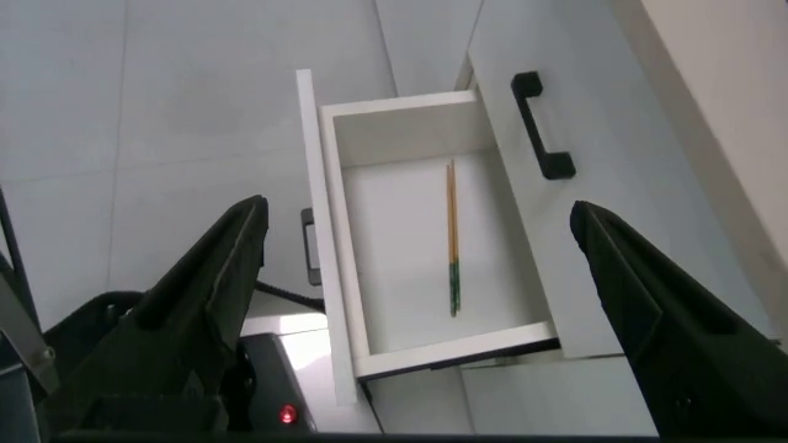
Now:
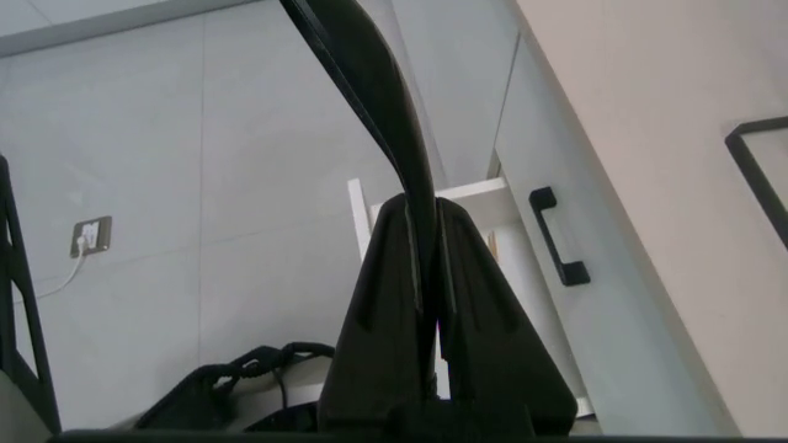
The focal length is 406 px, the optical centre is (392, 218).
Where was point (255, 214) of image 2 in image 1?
[184, 140]
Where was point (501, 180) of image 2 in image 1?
[471, 92]
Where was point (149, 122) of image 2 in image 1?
[57, 21]
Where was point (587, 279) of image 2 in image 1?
[572, 171]
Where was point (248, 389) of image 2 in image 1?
hidden
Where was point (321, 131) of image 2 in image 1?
[269, 56]
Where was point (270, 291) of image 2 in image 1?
[195, 225]
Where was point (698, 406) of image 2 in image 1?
[716, 283]
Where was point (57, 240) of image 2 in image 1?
out of view
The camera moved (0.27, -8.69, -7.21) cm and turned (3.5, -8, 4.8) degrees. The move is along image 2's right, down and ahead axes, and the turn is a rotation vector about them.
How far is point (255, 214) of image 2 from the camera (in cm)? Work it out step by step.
Same point in image 1: (184, 140)
Lens distortion: small
With the camera's turn undone = (184, 140) rotated by (-3.5, 8, -4.8) degrees = (248, 183)
Shift in y = 183 − 214 = -31 px
Pixels from centre = 183 − 218 = -35 px
Depth = (focal length × move down − pixels from centre × move ahead) / shift = (406 × (-8.69) − (-35) × (-7.21)) / (-31) = (-3528.14 − 252.35) / (-31) = -3780.49 / (-31) = 122.0 cm
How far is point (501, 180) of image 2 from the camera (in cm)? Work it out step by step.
Same point in image 1: (471, 92)
Lens distortion: small
With the camera's turn undone = (471, 92) rotated by (-3.5, 8, -4.8) degrees = (520, 106)
Shift in y = 106 − 180 = -74 px
Pixels from centre = 106 − 218 = -112 px
Depth = (focal length × move down − pixels from centre × move ahead) / shift = (406 × (-8.69) − (-112) × (-7.21)) / (-74) = (-3528.14 − 807.52) / (-74) = -4335.66 / (-74) = 58.6 cm
